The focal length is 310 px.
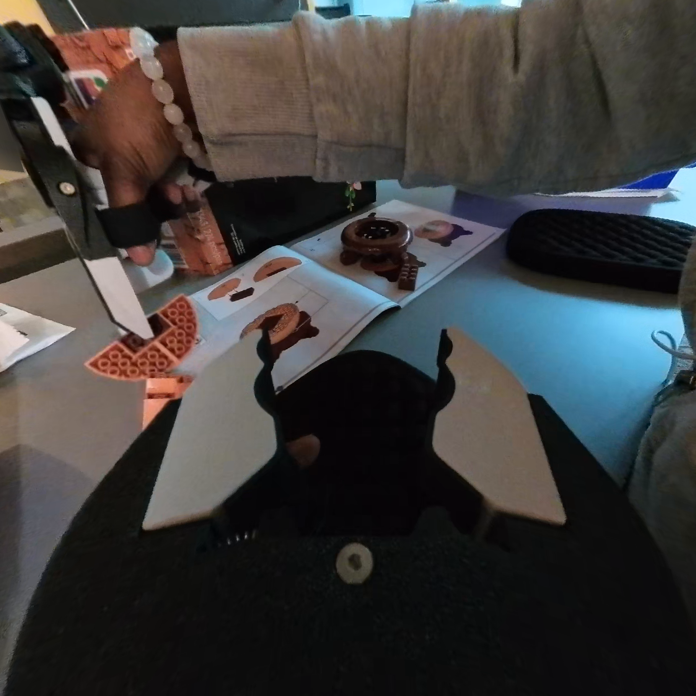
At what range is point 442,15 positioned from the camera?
177 millimetres

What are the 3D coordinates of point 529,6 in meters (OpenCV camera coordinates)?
(0.101, -0.190, 0.171)

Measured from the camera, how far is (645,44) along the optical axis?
154 mm

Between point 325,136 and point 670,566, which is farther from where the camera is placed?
point 325,136

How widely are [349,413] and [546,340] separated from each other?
0.548 ft

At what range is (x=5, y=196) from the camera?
2756mm

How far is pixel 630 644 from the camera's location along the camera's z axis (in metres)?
0.043

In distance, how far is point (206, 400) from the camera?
0.294 ft

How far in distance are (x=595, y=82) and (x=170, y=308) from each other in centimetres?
31.1

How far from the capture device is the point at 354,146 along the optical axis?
21.2 cm

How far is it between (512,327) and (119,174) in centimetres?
29.6

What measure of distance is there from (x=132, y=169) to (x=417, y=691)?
0.264m

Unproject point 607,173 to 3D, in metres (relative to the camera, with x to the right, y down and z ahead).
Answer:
(0.172, -0.115, 0.200)

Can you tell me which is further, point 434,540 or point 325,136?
point 325,136

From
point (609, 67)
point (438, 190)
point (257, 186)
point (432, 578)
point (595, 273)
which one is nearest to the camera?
point (432, 578)

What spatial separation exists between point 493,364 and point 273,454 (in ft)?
0.240

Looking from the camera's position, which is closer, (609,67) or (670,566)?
(670,566)

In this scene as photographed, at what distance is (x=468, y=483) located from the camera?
6.4cm

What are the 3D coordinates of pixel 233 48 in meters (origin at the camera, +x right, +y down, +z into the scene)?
(-0.066, -0.175, 0.183)

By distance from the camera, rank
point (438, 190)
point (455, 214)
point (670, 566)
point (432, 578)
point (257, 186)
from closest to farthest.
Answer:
point (432, 578), point (670, 566), point (257, 186), point (455, 214), point (438, 190)

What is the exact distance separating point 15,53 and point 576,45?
30.6 centimetres

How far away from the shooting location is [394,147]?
0.213 m

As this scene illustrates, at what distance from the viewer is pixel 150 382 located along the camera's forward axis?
205mm
